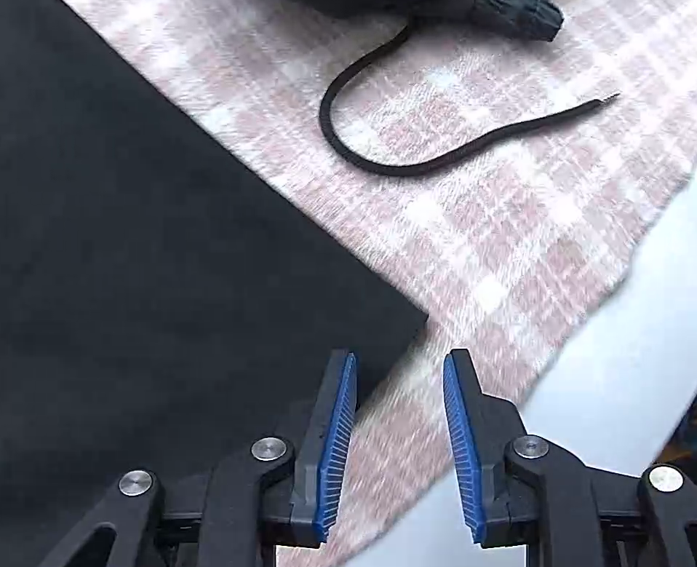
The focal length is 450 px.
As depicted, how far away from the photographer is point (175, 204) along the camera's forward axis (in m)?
0.165

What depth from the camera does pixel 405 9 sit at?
201 mm

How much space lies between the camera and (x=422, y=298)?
0.592ft

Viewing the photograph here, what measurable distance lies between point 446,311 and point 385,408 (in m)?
0.047

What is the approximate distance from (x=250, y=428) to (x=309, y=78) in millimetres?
156

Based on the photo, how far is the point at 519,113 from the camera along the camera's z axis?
0.668ft

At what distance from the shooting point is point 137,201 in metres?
0.162

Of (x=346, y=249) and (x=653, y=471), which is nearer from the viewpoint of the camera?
(x=653, y=471)

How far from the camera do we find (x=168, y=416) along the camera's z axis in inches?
6.05

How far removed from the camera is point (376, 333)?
6.67 inches

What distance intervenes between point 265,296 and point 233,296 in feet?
0.040

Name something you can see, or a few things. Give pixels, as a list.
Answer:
- white desk (663, 334)
- flat black trousers (44, 188)
- thin black cord (407, 169)

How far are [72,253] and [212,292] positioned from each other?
0.202 ft

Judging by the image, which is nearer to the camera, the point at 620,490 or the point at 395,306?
the point at 620,490

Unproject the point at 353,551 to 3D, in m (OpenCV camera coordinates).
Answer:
(-0.001, 0.110, 0.160)

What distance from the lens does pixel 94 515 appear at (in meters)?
0.060

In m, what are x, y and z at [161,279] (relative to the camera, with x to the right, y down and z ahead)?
(-0.071, 0.000, 0.160)

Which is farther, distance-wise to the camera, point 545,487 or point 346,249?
point 346,249
